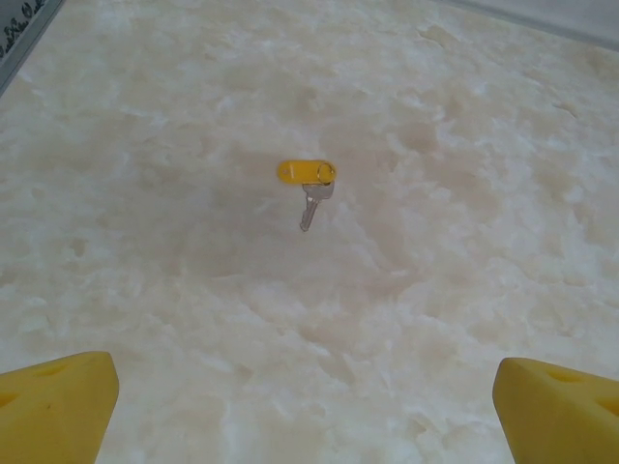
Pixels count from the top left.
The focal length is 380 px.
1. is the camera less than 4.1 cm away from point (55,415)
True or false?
False.
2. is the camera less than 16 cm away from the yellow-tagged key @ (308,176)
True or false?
False.
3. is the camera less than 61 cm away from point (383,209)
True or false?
True.
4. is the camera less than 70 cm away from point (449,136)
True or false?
True.
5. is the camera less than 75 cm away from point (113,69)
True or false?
True.
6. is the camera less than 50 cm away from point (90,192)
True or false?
True.
